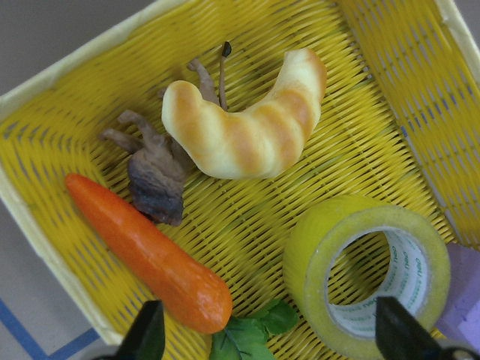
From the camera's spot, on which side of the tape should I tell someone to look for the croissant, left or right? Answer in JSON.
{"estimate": "left"}
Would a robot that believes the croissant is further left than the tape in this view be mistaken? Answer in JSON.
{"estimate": "no"}
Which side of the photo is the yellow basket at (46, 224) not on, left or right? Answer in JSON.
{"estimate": "right"}
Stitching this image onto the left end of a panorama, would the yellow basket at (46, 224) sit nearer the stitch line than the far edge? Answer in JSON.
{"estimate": "no"}
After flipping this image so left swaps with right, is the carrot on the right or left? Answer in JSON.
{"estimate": "right"}
